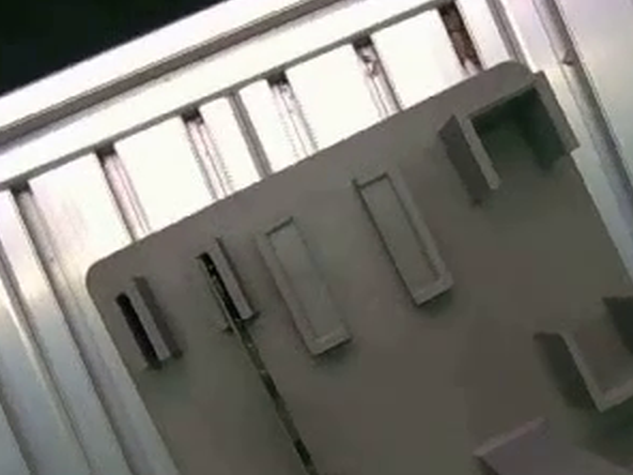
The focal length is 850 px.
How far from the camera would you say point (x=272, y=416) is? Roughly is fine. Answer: Point (x=272, y=416) appears at a camera distance of 35 cm.
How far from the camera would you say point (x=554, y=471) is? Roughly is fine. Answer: Point (x=554, y=471) appears at a camera distance of 28 cm.
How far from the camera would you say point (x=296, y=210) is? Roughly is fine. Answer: Point (x=296, y=210) appears at a camera distance of 35 cm.
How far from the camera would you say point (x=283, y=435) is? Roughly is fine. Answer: Point (x=283, y=435) appears at a camera distance of 35 cm.
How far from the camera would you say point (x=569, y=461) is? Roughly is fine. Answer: Point (x=569, y=461) appears at a camera distance of 28 cm.
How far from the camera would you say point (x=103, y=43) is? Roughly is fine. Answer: Point (x=103, y=43) appears at a camera distance of 118 cm.
